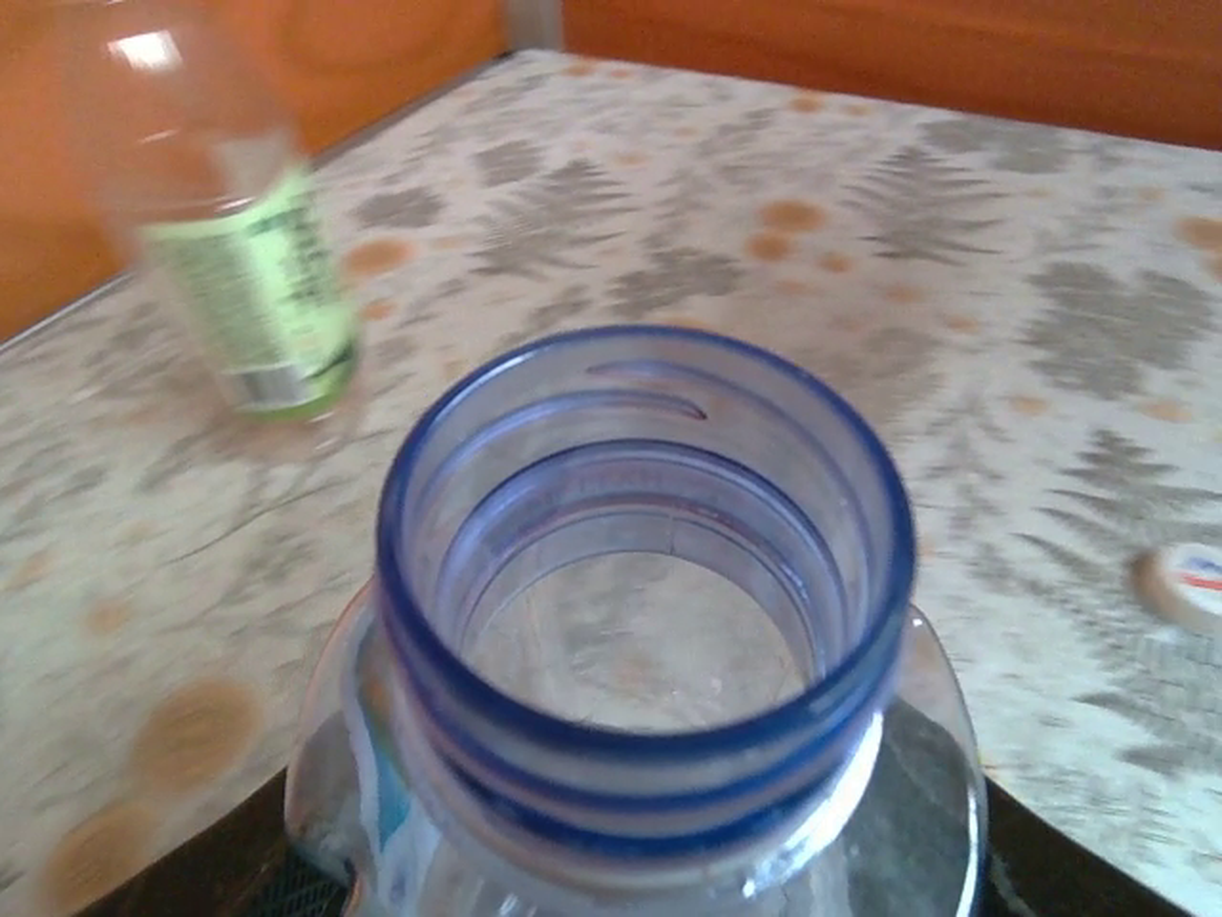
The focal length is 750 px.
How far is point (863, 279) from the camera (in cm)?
40.5
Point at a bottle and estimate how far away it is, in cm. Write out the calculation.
Pixel: (197, 167)
Edges: (115, 238), (308, 165)
Size in pixels = √((308 − 115)² + (238 − 165)²) = 206 px
Actual size ≈ 6.9 cm
Distance from the camera = focal length × actual size ÷ size in pixels = 750 × 6.9 ÷ 206 = 25.1 cm
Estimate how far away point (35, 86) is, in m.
0.409
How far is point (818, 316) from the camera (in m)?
0.383
